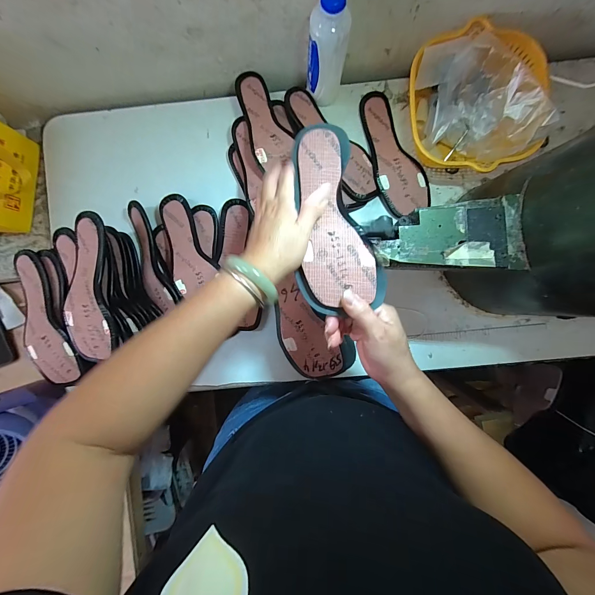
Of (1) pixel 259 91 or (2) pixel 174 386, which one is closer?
(2) pixel 174 386

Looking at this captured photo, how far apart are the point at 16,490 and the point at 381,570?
0.927 feet

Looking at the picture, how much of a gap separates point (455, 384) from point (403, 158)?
753 millimetres

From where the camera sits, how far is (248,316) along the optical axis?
1.667ft

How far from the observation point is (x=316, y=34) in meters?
0.408

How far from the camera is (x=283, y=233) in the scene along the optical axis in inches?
12.40

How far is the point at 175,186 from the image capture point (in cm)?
54.8

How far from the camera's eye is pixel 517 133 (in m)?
0.457

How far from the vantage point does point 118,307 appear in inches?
18.32

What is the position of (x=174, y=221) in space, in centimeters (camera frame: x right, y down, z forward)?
(-21.0, -13.0, 51.2)

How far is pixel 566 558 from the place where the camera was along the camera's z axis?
10.01 inches

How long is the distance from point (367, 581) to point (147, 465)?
799 millimetres

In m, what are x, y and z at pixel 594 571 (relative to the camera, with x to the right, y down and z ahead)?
(0.247, 0.227, 0.249)

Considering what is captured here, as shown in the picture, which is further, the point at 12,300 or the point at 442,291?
the point at 12,300

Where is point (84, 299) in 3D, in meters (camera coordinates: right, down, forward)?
(-0.315, 0.003, 0.442)

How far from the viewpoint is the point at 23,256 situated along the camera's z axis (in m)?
0.470

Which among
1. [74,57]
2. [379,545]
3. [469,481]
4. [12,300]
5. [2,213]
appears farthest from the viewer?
[12,300]

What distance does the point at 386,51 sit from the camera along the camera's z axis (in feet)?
1.627

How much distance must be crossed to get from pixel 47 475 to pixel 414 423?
333 millimetres

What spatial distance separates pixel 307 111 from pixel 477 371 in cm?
114.1

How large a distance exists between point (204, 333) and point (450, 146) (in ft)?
1.671

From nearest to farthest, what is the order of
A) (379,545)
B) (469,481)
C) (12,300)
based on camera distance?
(379,545) → (469,481) → (12,300)

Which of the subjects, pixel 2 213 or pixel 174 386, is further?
pixel 2 213
